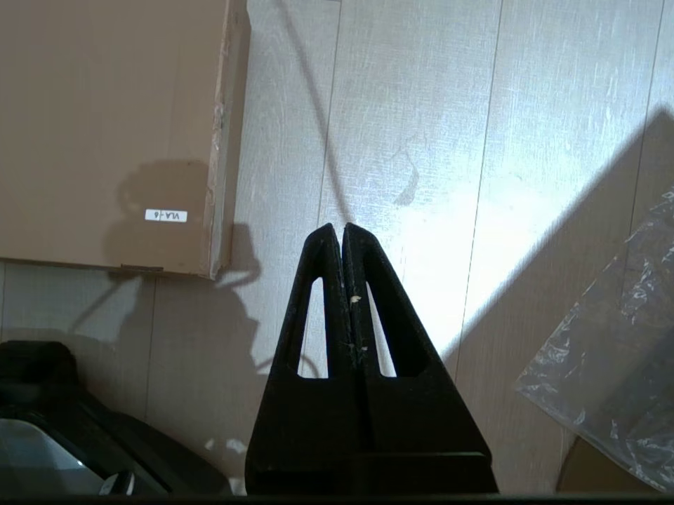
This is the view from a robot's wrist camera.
Prompt: Taking the shoebox near <48, 125> as the reference, how far behind it is the surface at <611, 66> in depth?
A. 7.7 cm B. 3.8 cm C. 30.7 cm D. 15.3 cm
Response: D. 15.3 cm

Prompt: Looking at this photo, what's the depth of the surface at <611, 193>?
A. 18.7 cm B. 27.5 cm C. 40.5 cm D. 59.7 cm
Response: D. 59.7 cm

Prompt: Give the depth of the surface at <229, 399> relative to the camera.
A. 124.7 cm B. 58.9 cm
Response: B. 58.9 cm

Prompt: Is the surface at <27, 98> more remote from the camera than the surface at <661, 400>?
A. Yes B. No
Response: B. No

Prompt: From this vantage point, how far off is the surface at <472, 164>?
A. 13.0 cm B. 27.6 cm C. 58.9 cm D. 6.1 cm
Response: C. 58.9 cm

Prompt: how far away is the surface at <467, 209> from the camera in this shot
A. 38.0 cm B. 59.1 cm C. 24.5 cm
Response: B. 59.1 cm

